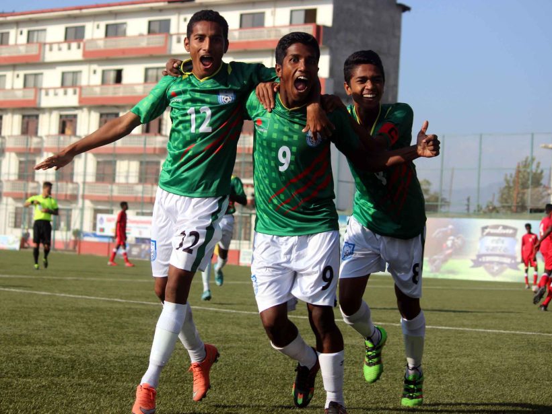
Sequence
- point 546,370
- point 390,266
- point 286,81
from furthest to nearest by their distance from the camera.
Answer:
point 546,370 → point 390,266 → point 286,81

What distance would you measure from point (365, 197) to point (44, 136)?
183ft

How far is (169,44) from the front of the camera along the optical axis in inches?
2185

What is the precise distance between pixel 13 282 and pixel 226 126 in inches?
456

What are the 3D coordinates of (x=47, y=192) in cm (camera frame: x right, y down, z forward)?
(-564, -35, 2055)

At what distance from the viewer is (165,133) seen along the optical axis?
56.2 metres

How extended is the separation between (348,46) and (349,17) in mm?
1888

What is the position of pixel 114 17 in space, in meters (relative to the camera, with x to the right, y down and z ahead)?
(-11.46, -13.39, 59.03)

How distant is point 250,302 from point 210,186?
8637mm

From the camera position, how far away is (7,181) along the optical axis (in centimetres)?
5786

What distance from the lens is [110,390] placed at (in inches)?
215

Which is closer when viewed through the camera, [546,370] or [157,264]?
[157,264]

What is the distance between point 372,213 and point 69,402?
2457 millimetres

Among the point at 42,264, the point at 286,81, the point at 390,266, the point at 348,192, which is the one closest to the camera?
the point at 286,81

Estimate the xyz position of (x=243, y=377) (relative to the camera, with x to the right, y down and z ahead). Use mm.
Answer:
(-246, 1287, 6287)

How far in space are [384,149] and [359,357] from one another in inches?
120

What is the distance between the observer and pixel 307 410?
17.3 ft

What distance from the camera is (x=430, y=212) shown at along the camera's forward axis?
113 ft

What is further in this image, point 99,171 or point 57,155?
point 99,171

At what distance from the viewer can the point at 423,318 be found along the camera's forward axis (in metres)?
6.22

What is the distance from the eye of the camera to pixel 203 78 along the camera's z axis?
542cm

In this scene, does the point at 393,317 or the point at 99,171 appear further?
the point at 99,171

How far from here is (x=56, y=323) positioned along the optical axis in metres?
9.13
